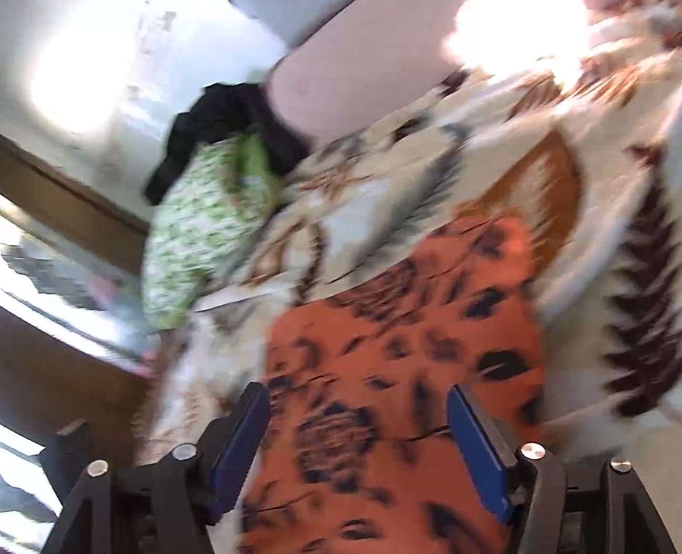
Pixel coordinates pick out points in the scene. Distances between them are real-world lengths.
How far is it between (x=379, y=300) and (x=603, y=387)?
178 millimetres

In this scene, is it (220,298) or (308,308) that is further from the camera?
(220,298)

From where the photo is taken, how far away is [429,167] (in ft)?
1.121

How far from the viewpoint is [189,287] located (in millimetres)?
679

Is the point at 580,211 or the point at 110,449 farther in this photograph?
the point at 110,449

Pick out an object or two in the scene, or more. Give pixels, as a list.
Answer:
- window (7,271)

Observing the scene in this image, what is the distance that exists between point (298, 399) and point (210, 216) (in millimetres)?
421

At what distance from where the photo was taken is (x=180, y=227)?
23.42 inches

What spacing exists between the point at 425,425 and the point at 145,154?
126.6 cm

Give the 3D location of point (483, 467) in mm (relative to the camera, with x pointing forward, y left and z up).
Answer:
(73, -40, -53)

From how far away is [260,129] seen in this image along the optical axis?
0.563 meters

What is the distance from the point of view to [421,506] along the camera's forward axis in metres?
0.137

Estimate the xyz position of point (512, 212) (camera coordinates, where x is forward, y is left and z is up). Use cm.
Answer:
(24.3, -14.4, 5.7)

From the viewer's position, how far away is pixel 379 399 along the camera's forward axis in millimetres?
198

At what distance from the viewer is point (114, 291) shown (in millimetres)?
1053

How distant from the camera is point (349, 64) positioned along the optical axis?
426mm

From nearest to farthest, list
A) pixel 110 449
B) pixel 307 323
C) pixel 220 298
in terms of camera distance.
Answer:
pixel 307 323
pixel 220 298
pixel 110 449

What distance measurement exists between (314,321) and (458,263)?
138 mm
